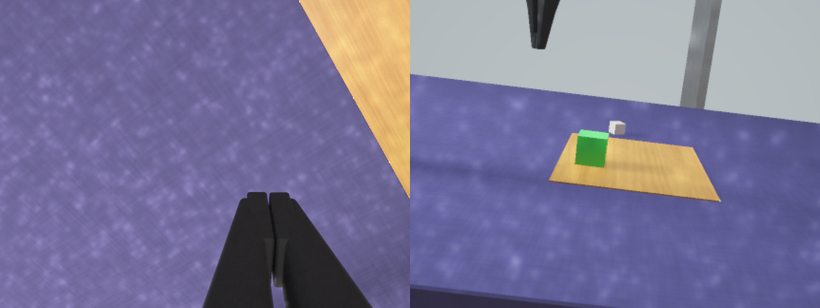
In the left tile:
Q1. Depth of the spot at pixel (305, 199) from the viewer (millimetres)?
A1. 257 mm.

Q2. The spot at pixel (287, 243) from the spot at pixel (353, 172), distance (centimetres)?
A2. 18.8 cm.

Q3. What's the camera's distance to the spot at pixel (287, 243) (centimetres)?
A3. 8.0 cm.

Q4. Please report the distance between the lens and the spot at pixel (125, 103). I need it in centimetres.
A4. 24.0 cm.

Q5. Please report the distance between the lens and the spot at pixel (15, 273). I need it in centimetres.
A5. 32.1 cm.

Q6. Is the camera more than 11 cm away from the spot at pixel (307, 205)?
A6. Yep.

